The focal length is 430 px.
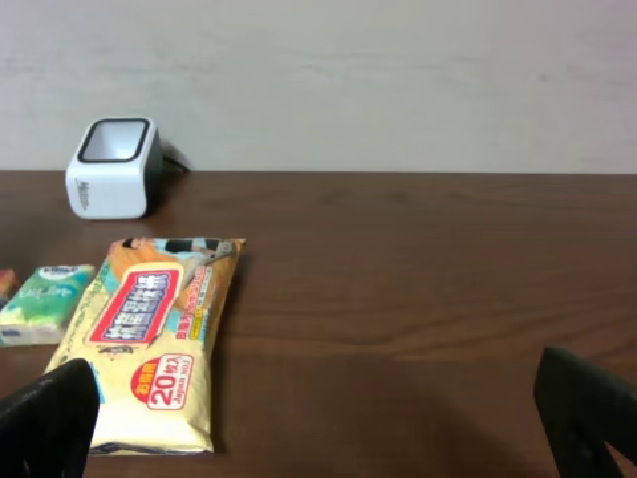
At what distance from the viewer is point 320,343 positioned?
0.330 meters

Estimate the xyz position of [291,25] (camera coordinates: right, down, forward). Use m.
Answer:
(-0.033, -0.258, 0.518)

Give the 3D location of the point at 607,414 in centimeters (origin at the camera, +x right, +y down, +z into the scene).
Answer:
(5.0, 3.0, 7.5)

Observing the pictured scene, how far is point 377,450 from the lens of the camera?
0.837 ft

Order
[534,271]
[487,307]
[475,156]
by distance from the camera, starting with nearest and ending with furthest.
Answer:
[487,307] < [534,271] < [475,156]

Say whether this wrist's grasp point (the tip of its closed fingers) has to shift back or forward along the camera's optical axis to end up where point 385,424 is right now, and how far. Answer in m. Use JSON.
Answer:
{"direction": "forward", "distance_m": 0.176}

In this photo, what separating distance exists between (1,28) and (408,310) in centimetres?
59.3

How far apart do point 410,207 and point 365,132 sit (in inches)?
5.24

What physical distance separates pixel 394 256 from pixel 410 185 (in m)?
0.174

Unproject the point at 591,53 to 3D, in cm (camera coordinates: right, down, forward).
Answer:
(33.4, -22.7, 53.0)

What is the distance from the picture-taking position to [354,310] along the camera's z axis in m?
0.362

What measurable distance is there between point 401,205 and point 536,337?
0.762ft

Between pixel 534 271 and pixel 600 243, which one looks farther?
pixel 600 243

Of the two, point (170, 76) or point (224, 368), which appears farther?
point (170, 76)

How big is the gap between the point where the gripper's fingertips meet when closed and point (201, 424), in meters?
0.174

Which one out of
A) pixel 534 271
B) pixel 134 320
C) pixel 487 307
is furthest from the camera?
pixel 534 271

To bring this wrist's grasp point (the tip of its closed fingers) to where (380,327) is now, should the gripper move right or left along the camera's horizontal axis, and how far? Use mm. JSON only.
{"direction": "right", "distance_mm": 52}

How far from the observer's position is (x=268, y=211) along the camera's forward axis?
510 millimetres

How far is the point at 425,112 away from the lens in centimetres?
56.9

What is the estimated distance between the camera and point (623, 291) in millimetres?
384

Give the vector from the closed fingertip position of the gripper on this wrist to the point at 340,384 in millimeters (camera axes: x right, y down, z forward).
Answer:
(18, 65, 202)

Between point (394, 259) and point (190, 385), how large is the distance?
0.239 m

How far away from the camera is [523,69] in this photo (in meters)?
0.540

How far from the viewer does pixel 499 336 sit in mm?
336

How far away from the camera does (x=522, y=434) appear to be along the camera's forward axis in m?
0.264

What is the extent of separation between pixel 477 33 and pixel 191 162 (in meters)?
0.407

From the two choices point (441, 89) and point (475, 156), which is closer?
point (441, 89)
